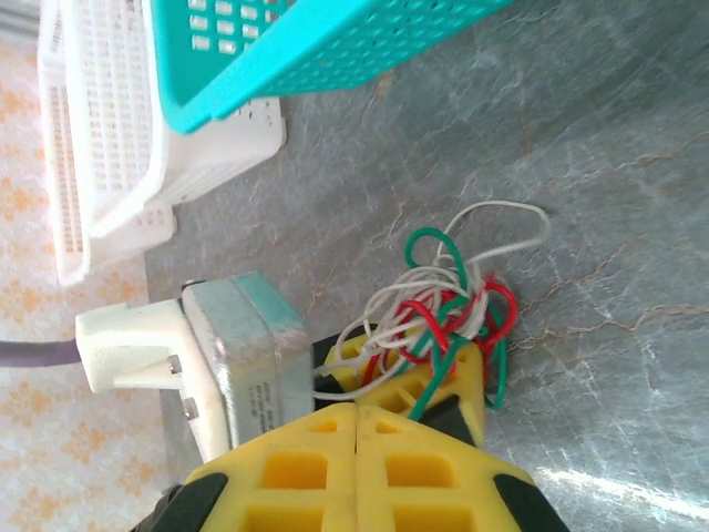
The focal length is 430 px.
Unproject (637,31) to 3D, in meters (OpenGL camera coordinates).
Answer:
(0.098, 0.082, -0.152)

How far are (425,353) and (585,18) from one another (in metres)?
0.143

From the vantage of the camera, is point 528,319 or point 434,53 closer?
point 528,319

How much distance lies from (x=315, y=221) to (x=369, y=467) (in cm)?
25.2

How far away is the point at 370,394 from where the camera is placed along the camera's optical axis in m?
0.158

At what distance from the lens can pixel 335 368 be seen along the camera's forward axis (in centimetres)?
17.0

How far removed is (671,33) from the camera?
0.474 feet

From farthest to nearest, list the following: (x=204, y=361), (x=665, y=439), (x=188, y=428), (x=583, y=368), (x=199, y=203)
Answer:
1. (x=188, y=428)
2. (x=199, y=203)
3. (x=583, y=368)
4. (x=665, y=439)
5. (x=204, y=361)

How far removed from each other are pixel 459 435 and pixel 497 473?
10.3 cm

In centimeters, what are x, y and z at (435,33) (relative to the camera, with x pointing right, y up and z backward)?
(3.5, 10.3, -19.4)

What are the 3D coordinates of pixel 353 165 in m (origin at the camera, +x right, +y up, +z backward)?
(-0.003, 0.061, -0.272)

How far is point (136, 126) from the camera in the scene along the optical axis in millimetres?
446

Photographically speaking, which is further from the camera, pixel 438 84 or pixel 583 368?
pixel 438 84

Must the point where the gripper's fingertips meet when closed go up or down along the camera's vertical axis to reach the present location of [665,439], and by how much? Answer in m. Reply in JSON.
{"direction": "down", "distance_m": 0.028}

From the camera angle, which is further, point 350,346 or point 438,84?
point 438,84

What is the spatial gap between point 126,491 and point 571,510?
68.3cm

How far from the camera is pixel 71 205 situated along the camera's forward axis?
0.634 meters

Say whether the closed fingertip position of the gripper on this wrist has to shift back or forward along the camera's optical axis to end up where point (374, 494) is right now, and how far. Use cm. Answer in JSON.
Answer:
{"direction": "back", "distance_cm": 3.5}

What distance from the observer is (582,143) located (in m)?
0.169

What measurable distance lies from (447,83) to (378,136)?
0.053m

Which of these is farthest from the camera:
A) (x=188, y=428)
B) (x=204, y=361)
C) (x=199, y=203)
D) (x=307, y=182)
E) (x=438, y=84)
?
(x=188, y=428)

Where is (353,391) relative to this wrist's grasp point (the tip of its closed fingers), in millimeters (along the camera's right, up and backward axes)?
(-2, -13, -66)

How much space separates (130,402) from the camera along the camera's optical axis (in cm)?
66.3

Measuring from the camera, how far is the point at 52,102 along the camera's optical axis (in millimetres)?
633

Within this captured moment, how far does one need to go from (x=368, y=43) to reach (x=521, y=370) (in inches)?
6.21

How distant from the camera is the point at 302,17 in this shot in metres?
0.124

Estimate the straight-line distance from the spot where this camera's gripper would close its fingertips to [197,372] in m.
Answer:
0.044
